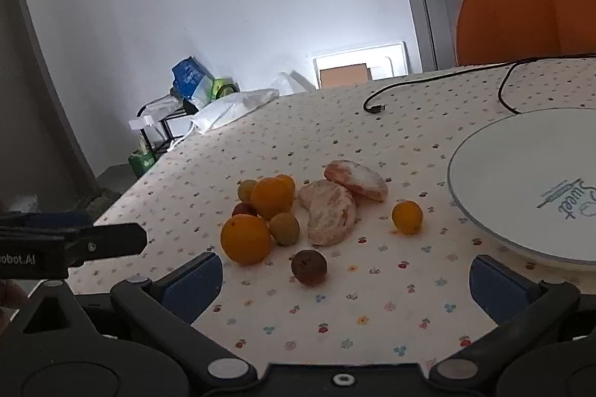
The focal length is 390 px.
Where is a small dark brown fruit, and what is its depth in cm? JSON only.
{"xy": [307, 264], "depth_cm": 26.2}
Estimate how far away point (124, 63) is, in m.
2.136
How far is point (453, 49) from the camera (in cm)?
173.0
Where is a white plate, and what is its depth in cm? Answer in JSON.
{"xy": [584, 189], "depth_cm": 26.9}
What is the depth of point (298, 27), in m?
1.844
